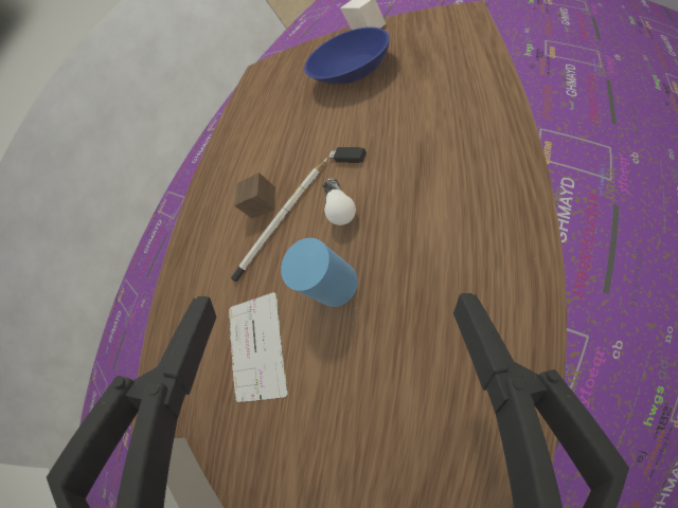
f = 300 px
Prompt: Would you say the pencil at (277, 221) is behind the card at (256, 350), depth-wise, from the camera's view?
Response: Yes

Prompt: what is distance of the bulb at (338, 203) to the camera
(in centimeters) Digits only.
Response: 22.2

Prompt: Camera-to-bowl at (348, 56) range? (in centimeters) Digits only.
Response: 32.9

